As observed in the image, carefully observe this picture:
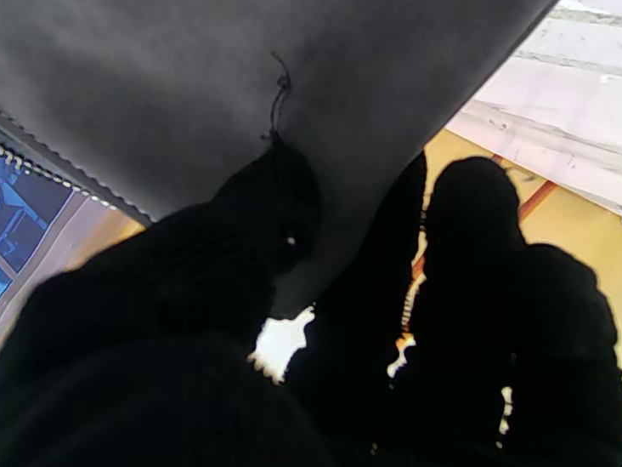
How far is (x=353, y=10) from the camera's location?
0.111 m

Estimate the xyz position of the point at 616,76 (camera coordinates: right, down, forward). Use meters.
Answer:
(0.173, -0.089, 0.269)

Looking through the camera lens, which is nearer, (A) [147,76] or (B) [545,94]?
(A) [147,76]

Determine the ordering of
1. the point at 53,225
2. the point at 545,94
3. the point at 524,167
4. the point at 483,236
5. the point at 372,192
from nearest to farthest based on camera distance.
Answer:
the point at 483,236 < the point at 372,192 < the point at 545,94 < the point at 524,167 < the point at 53,225

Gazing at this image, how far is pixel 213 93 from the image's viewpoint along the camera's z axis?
13.0 centimetres

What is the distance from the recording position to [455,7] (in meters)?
0.105

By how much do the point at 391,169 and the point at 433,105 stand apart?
0.020 metres

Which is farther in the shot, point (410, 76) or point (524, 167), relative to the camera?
point (524, 167)

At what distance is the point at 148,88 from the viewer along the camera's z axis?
133 mm

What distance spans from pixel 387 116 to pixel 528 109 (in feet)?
1.026

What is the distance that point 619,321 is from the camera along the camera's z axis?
47.9 centimetres

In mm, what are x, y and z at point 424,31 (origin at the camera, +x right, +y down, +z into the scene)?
(26, -48, 109)

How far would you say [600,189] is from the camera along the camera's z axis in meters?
0.458

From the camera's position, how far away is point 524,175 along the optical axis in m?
0.536

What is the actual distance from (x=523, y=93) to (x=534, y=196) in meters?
0.202

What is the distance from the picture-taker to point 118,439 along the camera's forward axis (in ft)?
0.166

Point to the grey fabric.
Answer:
(224,20)

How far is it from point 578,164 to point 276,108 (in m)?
0.400
